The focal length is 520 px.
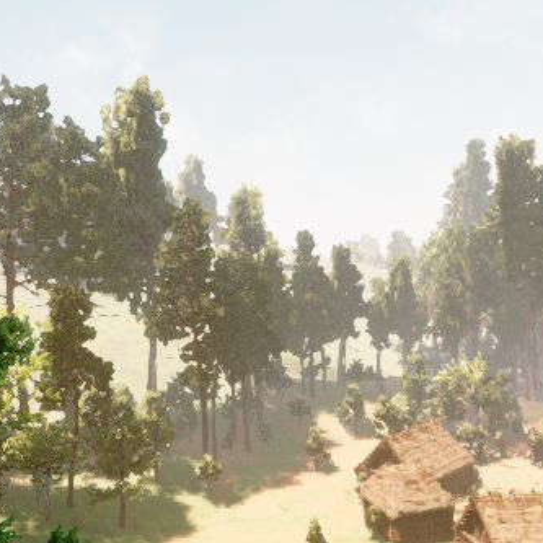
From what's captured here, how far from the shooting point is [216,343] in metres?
72.8

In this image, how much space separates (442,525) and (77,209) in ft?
192

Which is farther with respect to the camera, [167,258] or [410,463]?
[167,258]

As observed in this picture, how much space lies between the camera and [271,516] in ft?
190

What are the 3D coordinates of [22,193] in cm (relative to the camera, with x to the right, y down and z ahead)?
(-3467, -1073, 6790)

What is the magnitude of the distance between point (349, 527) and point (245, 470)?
20570 mm

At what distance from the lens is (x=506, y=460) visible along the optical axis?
79.7 meters

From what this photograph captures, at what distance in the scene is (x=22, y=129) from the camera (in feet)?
230

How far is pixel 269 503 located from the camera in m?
61.6

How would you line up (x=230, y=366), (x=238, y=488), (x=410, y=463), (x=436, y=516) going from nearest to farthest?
1. (x=436, y=516)
2. (x=410, y=463)
3. (x=238, y=488)
4. (x=230, y=366)

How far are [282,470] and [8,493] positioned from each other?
120 feet

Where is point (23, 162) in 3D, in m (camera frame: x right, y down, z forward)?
(-34.96, -15.21, 69.04)

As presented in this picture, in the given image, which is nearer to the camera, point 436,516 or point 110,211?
point 436,516

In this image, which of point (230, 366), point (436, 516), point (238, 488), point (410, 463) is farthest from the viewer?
point (230, 366)

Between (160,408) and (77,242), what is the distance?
2554 cm

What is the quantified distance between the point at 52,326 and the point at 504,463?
2546 inches

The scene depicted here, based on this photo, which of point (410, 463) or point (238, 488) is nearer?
point (410, 463)

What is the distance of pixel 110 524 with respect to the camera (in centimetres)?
5263

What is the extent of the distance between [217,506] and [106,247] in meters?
37.6

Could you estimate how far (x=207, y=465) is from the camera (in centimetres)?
6219

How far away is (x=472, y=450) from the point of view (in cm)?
7699

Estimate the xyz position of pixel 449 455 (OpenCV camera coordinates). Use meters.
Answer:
(20.97, 22.64, 66.86)

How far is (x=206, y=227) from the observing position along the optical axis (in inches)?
2863
